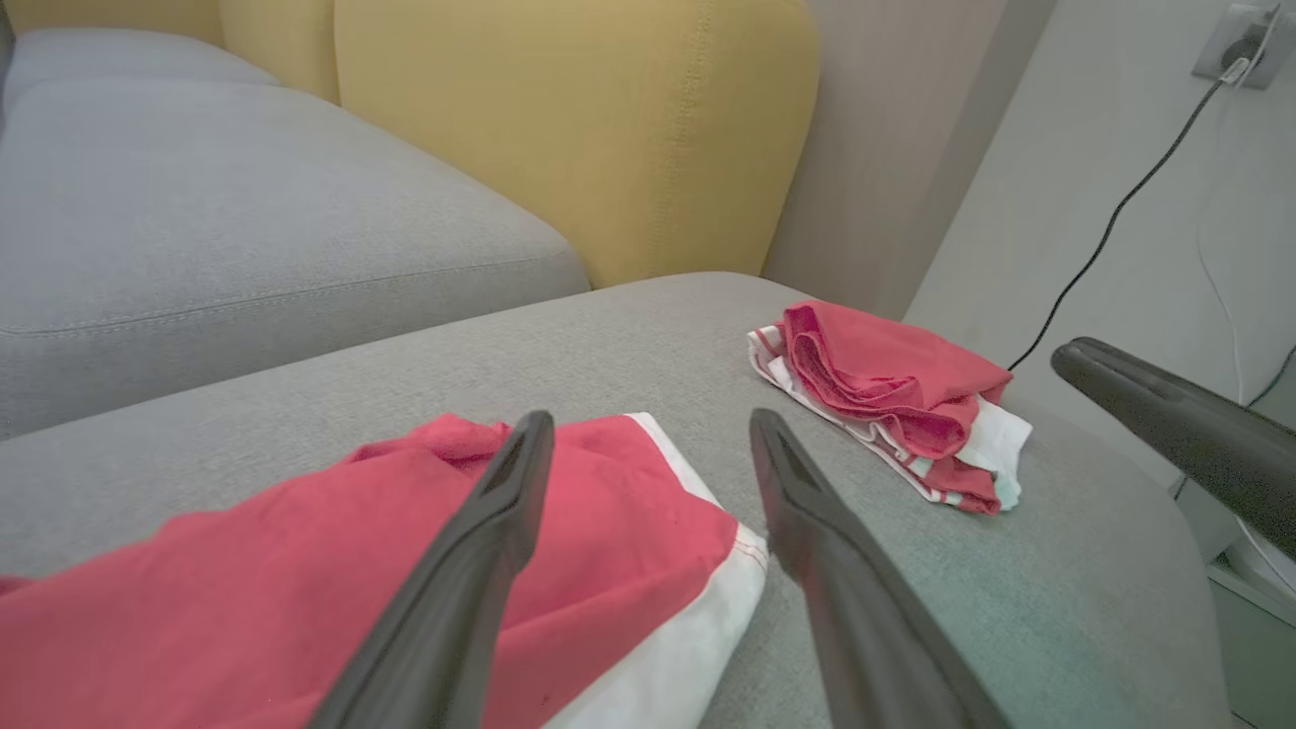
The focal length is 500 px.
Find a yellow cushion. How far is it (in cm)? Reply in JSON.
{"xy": [619, 107], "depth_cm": 59.9}
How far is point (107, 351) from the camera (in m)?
0.337
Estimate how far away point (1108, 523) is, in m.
0.295
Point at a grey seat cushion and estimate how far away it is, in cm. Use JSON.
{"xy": [1059, 585], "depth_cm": 24.1}
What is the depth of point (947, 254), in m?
0.922
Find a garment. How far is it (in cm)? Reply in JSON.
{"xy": [893, 383], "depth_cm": 28.6}
